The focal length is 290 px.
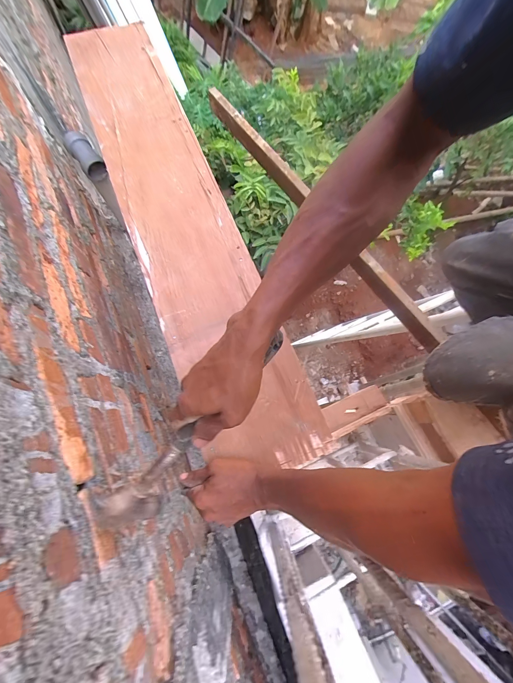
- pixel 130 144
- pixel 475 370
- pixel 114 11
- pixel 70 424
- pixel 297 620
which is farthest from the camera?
pixel 114 11

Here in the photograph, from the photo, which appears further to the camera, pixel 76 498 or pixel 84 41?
pixel 84 41

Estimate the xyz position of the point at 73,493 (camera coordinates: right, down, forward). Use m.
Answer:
(-0.168, 0.139, 0.262)

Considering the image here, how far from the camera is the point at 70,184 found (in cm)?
68.4

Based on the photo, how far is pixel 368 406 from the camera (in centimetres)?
48.7

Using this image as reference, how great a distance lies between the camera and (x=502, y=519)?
0.379 feet

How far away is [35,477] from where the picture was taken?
0.221m

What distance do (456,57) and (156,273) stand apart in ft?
1.363

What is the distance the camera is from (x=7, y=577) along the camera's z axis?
0.574 ft

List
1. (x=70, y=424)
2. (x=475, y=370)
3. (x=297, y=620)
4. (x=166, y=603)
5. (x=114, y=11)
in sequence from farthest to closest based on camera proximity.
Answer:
(x=114, y=11), (x=166, y=603), (x=70, y=424), (x=475, y=370), (x=297, y=620)

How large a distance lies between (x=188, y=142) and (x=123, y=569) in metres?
0.647

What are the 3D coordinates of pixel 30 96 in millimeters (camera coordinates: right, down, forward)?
(-485, -525, 613)

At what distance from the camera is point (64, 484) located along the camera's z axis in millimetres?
256

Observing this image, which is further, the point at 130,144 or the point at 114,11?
the point at 114,11

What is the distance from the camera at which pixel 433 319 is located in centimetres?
86.9

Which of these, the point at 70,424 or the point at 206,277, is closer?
the point at 70,424

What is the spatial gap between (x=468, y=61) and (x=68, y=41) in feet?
2.560

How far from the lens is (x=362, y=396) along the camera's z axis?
49.2 centimetres

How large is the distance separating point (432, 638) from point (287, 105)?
2.965m

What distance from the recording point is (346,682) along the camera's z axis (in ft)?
1.369

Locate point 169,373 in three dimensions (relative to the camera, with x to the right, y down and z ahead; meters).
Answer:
(-0.247, 0.092, 0.806)

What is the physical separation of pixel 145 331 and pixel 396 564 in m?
0.764

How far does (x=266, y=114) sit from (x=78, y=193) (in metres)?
2.027
